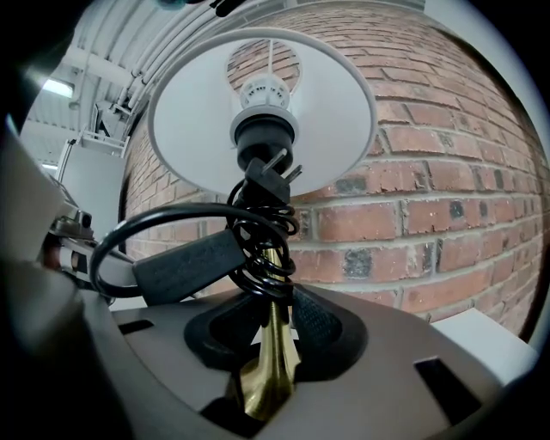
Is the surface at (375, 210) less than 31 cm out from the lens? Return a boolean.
true
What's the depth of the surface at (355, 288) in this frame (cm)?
The surface at (355, 288) sits about 15.2 cm away.
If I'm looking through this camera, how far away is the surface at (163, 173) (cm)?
Depth: 37.0 cm.
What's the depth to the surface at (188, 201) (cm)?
29.1 cm.
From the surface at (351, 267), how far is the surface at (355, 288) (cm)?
About 3.1 cm.
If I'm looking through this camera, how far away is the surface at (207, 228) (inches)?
Somewhere near 10.1 in.
